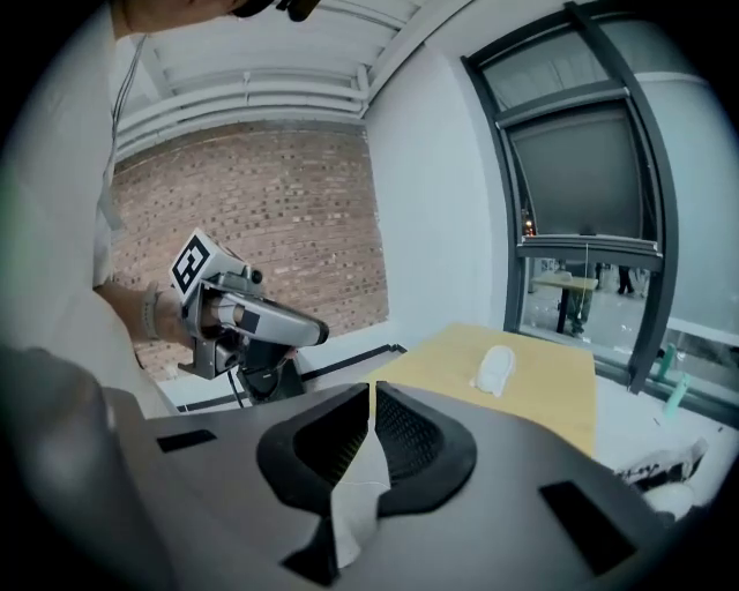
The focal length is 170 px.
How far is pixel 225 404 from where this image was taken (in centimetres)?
116.4

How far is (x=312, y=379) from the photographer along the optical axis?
1549 millimetres

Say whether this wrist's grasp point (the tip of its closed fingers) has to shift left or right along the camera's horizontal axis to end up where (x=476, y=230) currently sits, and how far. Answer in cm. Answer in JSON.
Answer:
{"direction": "right", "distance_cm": 59.4}

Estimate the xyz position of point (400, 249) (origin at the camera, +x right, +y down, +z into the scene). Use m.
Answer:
(0.261, -0.402, 1.537)

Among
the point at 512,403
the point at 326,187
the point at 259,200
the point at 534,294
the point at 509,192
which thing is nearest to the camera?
the point at 512,403

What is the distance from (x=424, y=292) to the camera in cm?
137.0

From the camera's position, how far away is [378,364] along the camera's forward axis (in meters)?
1.721

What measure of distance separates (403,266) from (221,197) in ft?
5.473

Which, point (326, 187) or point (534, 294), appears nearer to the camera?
point (534, 294)

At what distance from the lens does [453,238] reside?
1.014 meters

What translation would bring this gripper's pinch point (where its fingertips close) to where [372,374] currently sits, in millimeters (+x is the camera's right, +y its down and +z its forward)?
(11, 218, 453)

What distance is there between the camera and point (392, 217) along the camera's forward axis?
152.4 cm

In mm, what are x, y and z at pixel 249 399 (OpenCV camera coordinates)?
(-865, 755, 989)

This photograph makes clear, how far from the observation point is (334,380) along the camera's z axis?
1523 mm

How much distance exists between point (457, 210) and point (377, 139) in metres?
1.220

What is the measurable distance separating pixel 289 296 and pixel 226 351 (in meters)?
1.417

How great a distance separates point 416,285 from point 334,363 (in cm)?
111.0

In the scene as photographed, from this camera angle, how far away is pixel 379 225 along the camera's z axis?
173.6 cm

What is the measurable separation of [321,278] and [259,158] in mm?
1218

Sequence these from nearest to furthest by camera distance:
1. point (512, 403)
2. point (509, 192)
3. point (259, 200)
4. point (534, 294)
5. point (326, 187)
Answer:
point (512, 403), point (509, 192), point (534, 294), point (259, 200), point (326, 187)

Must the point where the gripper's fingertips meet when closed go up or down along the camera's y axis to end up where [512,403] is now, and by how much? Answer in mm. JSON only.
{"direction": "down", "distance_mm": 213}

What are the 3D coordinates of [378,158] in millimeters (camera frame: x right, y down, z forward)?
(69, -1339, 1469)

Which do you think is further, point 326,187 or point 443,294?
point 326,187

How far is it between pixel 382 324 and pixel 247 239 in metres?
1.540

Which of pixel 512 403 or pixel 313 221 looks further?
pixel 313 221

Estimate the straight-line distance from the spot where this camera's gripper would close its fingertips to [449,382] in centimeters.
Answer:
46.1

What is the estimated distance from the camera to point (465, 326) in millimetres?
759
